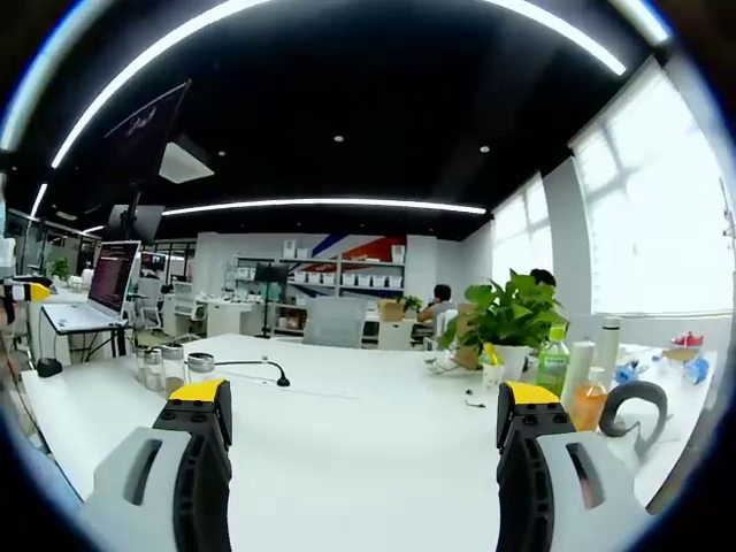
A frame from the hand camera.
The camera is separated from point column 340, row 368 by 0.82 meters.
For point column 286, row 198 versus point column 170, row 294, closer to the camera is point column 170, row 294.
The distance from the camera to point column 396, row 473 is 0.26 meters.
